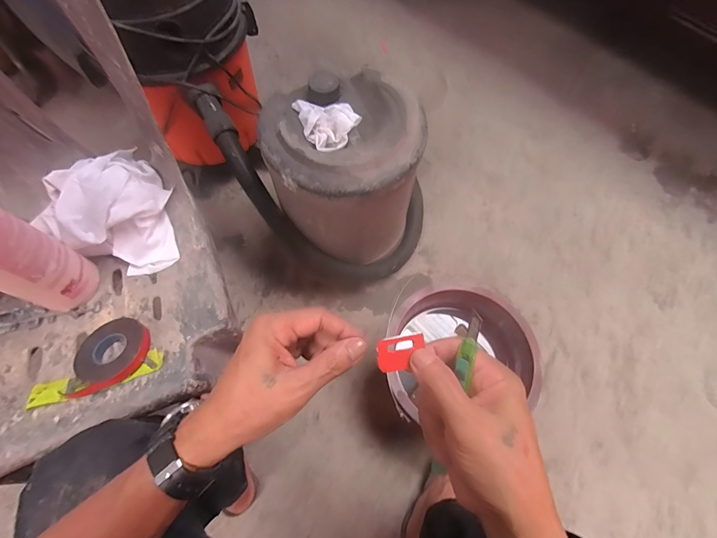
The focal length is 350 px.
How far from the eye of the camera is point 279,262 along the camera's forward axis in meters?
0.903

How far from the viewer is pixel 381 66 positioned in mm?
1183

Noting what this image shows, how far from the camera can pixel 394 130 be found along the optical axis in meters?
0.604

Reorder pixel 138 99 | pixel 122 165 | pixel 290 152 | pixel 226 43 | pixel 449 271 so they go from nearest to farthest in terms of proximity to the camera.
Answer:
pixel 138 99, pixel 122 165, pixel 290 152, pixel 226 43, pixel 449 271

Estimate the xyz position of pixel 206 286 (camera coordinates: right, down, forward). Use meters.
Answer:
(-0.200, 0.023, 0.453)

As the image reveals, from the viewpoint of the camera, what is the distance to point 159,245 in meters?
0.486

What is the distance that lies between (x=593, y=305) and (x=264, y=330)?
2.909 ft

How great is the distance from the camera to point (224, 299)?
45.7 centimetres

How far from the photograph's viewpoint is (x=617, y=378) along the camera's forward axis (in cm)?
79.6

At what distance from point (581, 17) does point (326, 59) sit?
92.3cm

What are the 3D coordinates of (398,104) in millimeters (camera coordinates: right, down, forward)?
(70, -289, 609)

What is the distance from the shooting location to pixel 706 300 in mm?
872

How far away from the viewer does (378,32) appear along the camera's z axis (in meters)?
1.224

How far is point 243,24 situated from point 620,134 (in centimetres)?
108.9

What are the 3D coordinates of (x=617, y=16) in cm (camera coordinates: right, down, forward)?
(88.4, -86.0, 118.1)

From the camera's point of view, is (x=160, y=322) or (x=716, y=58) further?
(x=716, y=58)

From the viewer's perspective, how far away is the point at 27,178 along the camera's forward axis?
1.654 ft

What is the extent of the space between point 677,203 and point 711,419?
569 mm

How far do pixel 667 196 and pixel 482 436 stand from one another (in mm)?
1151

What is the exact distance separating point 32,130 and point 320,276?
0.557 meters

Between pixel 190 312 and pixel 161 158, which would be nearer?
pixel 190 312

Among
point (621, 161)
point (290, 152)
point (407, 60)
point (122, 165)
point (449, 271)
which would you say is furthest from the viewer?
point (407, 60)

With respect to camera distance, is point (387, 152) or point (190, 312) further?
point (387, 152)
